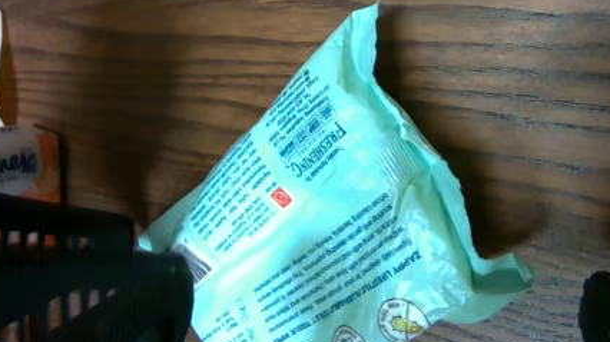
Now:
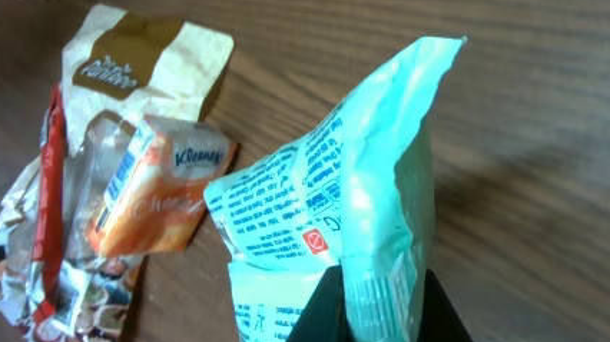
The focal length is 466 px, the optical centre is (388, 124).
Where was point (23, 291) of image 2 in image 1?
out of view
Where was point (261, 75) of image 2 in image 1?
[44, 35]
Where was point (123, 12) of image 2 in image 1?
out of view
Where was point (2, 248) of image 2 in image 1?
out of view
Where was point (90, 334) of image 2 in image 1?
out of view
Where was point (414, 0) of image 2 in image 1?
out of view
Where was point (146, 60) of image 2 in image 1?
out of view
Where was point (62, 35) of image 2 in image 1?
out of view
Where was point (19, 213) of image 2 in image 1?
out of view
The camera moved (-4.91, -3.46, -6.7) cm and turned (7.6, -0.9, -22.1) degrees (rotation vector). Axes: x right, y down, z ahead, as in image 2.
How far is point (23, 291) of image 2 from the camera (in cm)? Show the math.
In image 1: out of view, so can't triangulate
Depth ≈ 29.5 cm
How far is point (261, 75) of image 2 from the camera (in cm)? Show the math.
In image 1: (44, 35)
Lens distortion: small
Without the rotation = (44, 35) rotated by (-7.6, 0.9, 22.1) degrees = (111, -18)
Shift in x = 111 - 261 = -150 px
Pixels from centre = 111 - 388 = -277 px
Depth = (focal length * move right - pixels from centre * move ahead) / shift = (466 * (-4.91) - (-277) * (-6.7)) / (-150) = (-2288.06 - 1855.9) / (-150) = -4143.96 / (-150) = 27.6 cm
